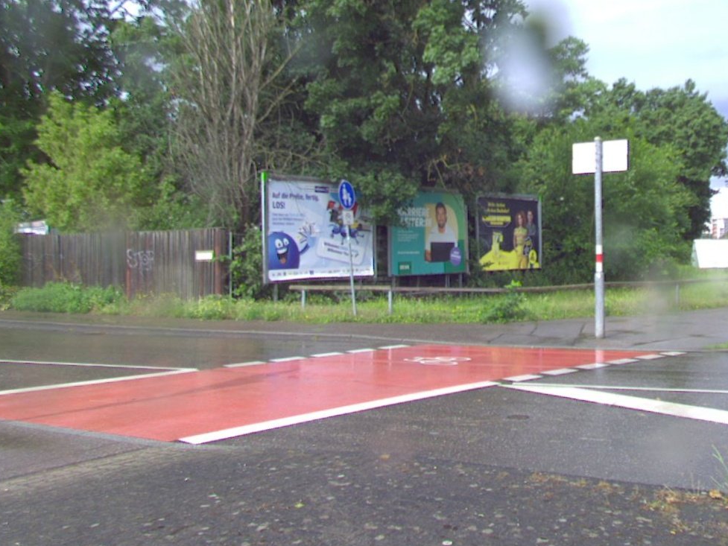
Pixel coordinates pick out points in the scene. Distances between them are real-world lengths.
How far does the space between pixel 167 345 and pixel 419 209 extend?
8228mm

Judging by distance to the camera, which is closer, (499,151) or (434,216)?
(499,151)

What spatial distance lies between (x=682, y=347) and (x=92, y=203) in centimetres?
1693

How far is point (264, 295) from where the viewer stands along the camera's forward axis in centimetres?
1925

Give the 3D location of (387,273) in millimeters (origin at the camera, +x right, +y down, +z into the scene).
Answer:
(759, -8, 22195)

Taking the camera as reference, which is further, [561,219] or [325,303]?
[561,219]

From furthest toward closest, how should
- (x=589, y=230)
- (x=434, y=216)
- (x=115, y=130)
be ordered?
(x=589, y=230) → (x=115, y=130) → (x=434, y=216)

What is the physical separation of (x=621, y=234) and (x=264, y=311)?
14.5m

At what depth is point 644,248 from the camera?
2501cm

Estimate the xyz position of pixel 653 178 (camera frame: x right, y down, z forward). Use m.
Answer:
(11.40, -3.62, 27.97)

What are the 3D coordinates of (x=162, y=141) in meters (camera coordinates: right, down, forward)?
(-6.03, -3.89, 23.60)

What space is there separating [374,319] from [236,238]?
572cm

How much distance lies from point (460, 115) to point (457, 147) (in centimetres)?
350

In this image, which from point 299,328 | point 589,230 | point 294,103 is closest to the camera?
point 299,328

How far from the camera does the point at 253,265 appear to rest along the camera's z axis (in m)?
18.8

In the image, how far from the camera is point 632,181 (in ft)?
92.7

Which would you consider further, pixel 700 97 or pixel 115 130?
pixel 700 97

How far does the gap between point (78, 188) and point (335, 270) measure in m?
7.45

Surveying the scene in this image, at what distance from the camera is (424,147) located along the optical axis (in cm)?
2041

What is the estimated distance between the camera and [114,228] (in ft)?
73.2

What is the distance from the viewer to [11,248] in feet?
73.1

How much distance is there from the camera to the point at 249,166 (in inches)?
754

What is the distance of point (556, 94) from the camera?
4016cm
